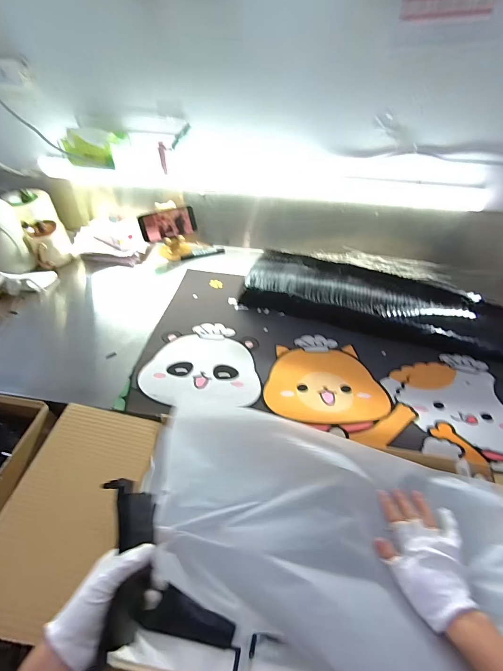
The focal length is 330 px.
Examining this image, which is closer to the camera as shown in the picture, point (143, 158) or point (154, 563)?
point (154, 563)

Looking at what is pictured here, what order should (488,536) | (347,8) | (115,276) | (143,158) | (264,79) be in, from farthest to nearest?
(115,276) > (143,158) > (264,79) > (347,8) > (488,536)

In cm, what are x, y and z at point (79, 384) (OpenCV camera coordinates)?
(-63.2, 18.2, 119.8)

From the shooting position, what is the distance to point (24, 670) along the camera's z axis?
0.292m

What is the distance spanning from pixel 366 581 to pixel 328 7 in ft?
3.418

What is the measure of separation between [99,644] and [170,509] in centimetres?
14.7

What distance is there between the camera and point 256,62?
31.64 inches

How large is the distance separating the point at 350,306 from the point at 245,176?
1.678 ft

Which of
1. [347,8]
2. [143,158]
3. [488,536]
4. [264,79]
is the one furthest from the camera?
[143,158]

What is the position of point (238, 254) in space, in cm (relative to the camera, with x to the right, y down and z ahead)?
(-3.9, -24.3, 100.5)

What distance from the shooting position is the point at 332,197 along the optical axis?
94.8 centimetres

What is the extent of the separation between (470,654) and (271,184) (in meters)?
1.039

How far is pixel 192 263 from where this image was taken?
98.2cm

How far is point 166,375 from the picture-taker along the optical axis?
2.242ft

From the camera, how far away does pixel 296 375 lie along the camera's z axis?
689 millimetres

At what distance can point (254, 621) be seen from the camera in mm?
385

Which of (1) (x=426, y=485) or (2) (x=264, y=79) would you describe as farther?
(2) (x=264, y=79)

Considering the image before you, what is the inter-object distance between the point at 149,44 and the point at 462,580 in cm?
114.5

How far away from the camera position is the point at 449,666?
34.8 centimetres

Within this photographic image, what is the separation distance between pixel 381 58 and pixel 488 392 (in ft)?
2.420

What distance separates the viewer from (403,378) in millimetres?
684

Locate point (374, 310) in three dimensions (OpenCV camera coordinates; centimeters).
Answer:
(28.8, -5.7, 76.7)

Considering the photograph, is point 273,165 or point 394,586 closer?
point 394,586
